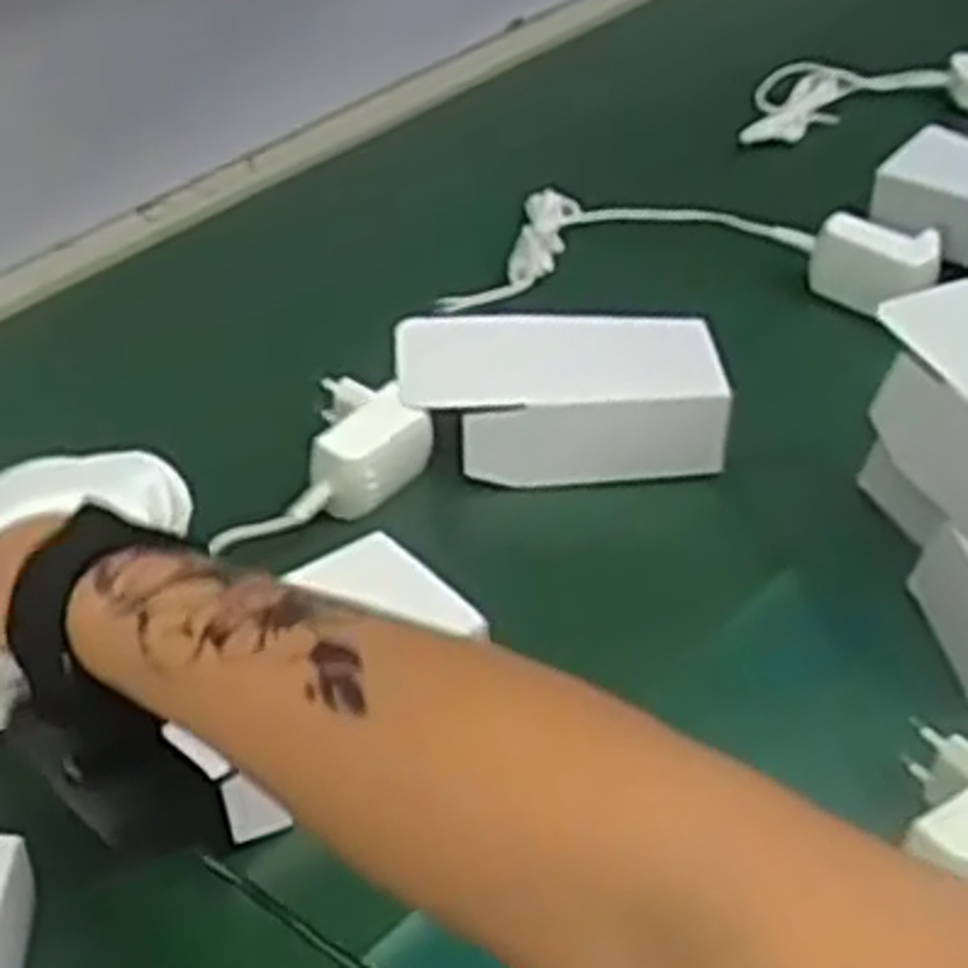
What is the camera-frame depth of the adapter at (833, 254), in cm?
74.1
